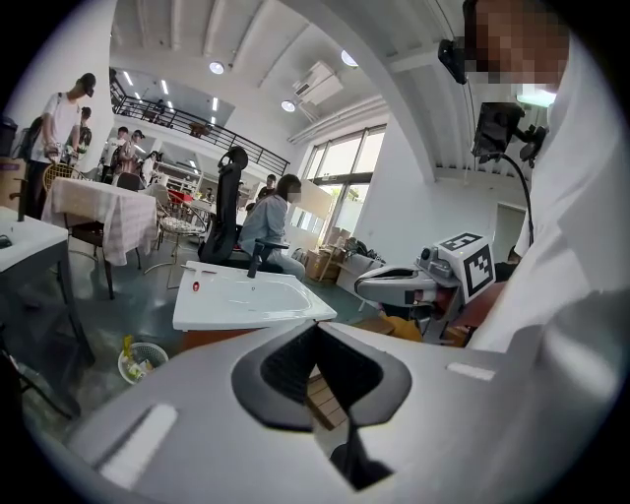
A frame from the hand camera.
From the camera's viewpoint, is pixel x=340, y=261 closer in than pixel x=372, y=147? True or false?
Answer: true
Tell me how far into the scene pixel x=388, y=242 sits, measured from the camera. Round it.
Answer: 2.7 metres
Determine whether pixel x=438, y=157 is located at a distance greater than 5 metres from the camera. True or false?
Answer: false
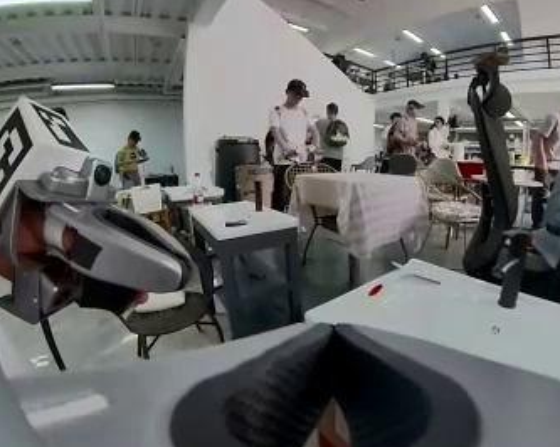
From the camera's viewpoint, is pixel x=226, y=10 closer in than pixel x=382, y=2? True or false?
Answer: true
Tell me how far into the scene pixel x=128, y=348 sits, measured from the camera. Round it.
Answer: 1.6 metres
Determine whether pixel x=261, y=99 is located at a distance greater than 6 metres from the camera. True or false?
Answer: false
